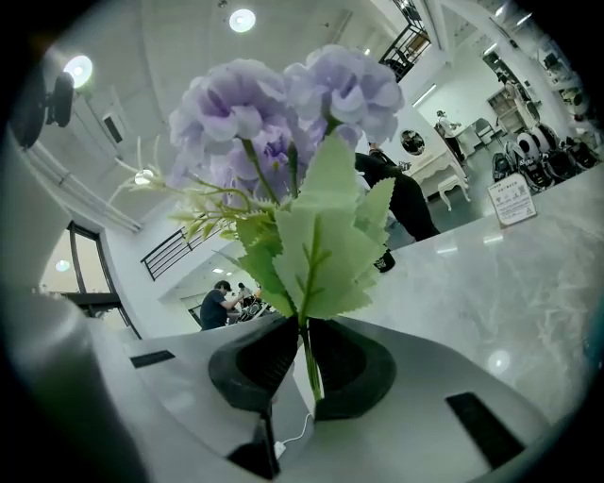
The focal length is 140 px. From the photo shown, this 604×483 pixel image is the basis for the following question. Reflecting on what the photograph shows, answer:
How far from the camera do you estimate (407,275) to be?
0.405m

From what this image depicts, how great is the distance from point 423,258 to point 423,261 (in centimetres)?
1.8

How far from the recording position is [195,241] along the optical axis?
3677 millimetres

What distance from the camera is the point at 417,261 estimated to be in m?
0.420

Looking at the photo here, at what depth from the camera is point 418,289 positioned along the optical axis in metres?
0.325

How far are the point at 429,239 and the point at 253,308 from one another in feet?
6.701

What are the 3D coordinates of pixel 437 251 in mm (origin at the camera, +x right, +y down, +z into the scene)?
(440, 26, 373)

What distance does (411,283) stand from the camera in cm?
36.6

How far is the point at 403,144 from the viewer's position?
2267 mm

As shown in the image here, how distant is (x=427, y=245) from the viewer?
442 mm

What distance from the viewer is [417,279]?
0.357 metres

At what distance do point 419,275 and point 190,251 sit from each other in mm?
4932

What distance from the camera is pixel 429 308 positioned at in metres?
0.250

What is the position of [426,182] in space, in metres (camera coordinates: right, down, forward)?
(2.385, -1.205, 2.181)

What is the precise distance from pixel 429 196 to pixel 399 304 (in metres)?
3.378

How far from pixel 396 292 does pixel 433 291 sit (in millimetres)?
117

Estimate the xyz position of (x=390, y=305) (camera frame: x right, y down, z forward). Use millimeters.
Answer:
(248, 180, 360)
